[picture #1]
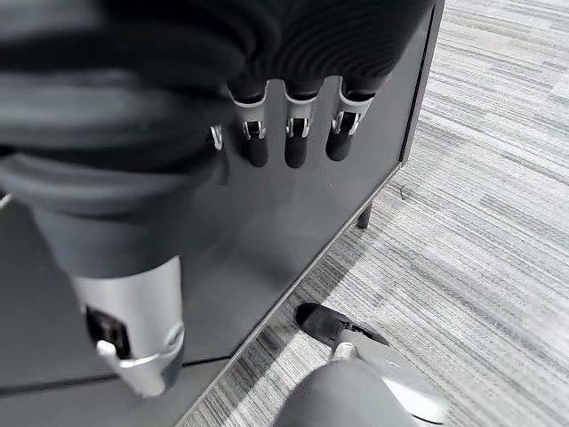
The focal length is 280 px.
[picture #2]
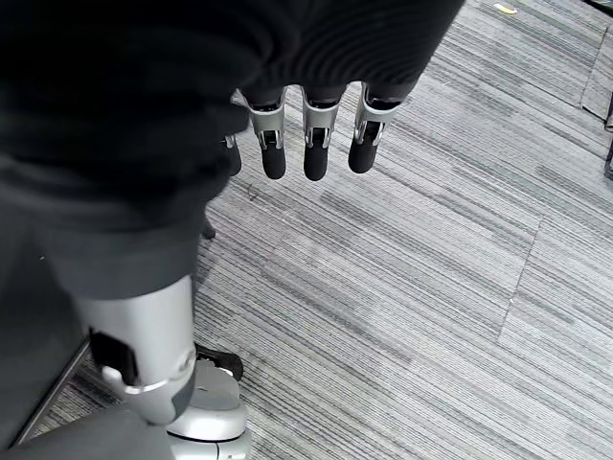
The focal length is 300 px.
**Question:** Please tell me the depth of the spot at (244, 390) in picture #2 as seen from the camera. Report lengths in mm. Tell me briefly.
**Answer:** 549 millimetres from the camera.

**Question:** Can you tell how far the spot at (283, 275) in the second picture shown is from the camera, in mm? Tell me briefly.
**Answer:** Depth: 603 millimetres.

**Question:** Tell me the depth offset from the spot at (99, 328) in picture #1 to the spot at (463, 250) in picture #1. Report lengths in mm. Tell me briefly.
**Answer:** By about 508 millimetres.

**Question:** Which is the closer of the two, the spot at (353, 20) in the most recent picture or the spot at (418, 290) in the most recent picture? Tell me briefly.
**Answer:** It looks like the spot at (353, 20) in the most recent picture is nearer.

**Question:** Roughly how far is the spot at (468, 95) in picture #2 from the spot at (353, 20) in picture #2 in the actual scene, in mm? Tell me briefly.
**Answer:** 833 millimetres or so.

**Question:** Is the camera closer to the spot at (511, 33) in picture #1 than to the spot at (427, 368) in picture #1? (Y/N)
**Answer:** N.

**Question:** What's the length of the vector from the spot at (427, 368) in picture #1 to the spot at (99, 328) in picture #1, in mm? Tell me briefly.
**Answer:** Roughly 608 millimetres in a straight line.

